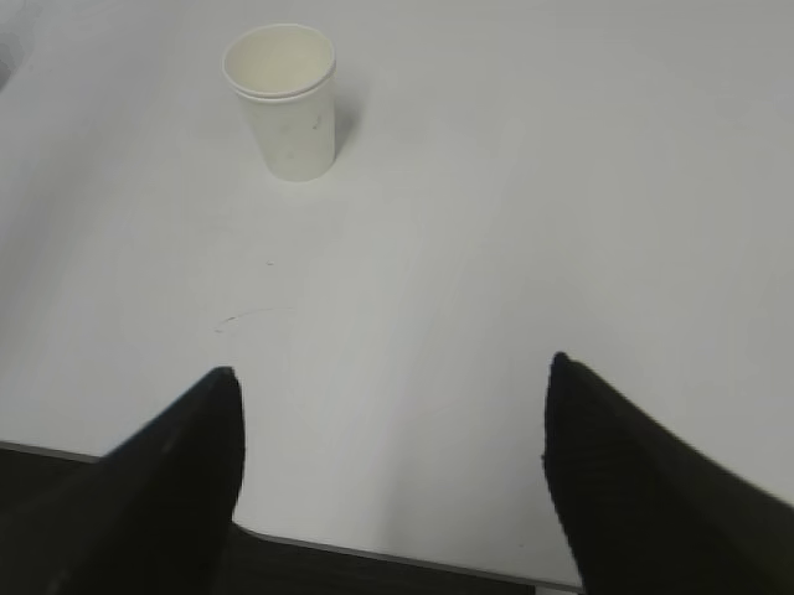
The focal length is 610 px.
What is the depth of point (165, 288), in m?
0.404
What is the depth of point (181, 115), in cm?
49.8
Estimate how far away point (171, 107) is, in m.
0.504
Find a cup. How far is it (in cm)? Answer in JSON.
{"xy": [284, 103], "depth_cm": 38.4}
